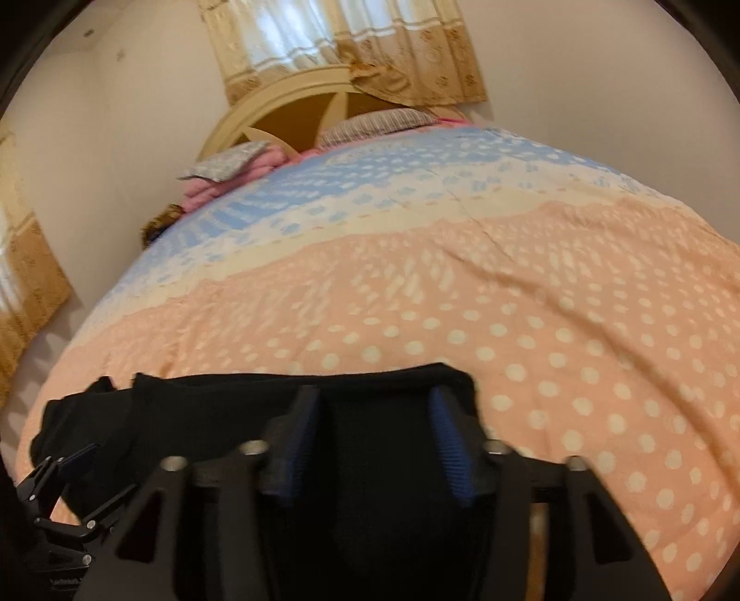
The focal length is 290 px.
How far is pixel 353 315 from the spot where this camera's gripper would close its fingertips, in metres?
0.07

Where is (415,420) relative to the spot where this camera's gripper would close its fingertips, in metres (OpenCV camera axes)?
(0.016, 0.008, -0.013)

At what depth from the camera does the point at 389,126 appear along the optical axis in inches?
47.21

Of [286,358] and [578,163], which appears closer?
[286,358]

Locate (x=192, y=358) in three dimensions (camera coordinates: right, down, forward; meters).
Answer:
(-0.156, 0.035, 0.203)

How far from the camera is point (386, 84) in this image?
4.227 ft

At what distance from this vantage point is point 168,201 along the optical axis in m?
1.63

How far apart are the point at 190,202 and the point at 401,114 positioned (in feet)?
4.00

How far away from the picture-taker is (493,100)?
1.33 metres

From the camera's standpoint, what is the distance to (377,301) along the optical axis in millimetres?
195

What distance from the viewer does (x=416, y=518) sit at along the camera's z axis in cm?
8.5

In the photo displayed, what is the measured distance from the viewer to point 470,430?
83mm

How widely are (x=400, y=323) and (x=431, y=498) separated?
105 mm

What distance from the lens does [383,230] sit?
0.29m

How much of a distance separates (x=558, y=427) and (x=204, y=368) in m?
0.23

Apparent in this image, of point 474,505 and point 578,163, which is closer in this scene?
point 474,505

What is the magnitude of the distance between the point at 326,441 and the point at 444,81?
1963 mm

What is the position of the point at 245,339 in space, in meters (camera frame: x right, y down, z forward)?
(-0.101, 0.017, 0.202)

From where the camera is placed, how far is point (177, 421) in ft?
0.45

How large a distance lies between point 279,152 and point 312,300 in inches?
57.48

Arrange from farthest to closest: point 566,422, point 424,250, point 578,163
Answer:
point 578,163, point 424,250, point 566,422

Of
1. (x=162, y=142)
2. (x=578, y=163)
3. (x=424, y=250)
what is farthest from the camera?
(x=162, y=142)

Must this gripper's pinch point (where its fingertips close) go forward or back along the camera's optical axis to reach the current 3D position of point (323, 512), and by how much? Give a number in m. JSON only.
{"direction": "back", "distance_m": 0.037}

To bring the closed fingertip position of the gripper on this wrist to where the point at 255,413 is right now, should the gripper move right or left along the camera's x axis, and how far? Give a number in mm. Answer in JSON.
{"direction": "left", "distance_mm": 65}

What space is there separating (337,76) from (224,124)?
2.661 ft

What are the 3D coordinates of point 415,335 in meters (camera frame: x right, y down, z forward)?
(0.023, 0.010, 0.161)

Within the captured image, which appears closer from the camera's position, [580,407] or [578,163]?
[580,407]
